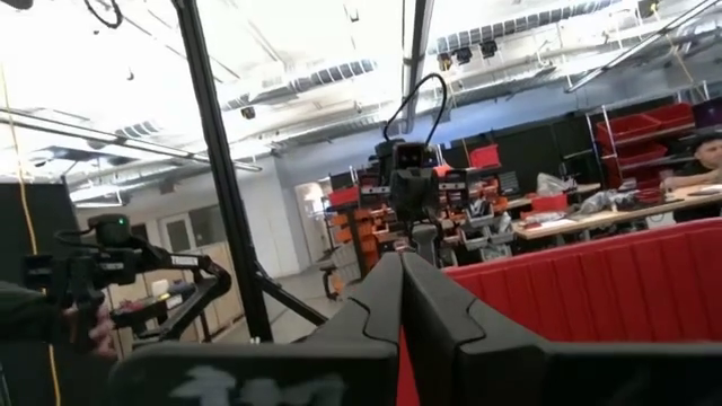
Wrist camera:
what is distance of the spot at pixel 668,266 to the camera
Approximately 17.9 inches.
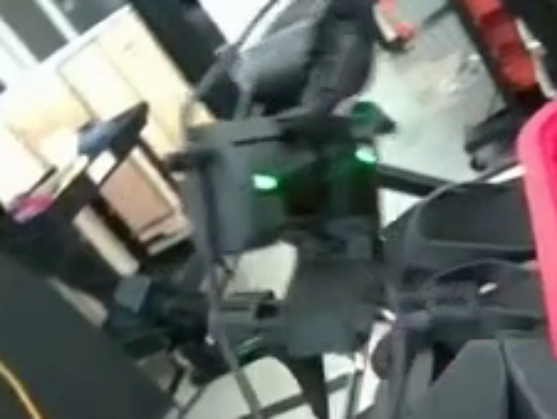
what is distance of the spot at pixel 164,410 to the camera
Approximately 129.2 inches.
